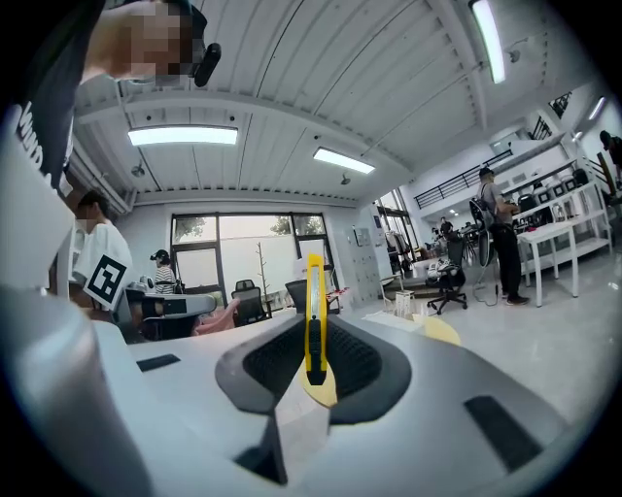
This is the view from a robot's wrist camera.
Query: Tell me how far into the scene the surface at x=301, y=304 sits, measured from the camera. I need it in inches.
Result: 72 inches
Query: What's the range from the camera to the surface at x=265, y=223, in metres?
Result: 3.34 metres
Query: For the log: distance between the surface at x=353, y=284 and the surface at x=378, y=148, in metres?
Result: 2.87 metres
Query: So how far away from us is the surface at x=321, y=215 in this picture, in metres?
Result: 4.17 metres
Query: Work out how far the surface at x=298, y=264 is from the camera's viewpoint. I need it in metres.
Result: 2.78 metres
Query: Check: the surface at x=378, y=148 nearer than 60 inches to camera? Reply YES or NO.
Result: NO
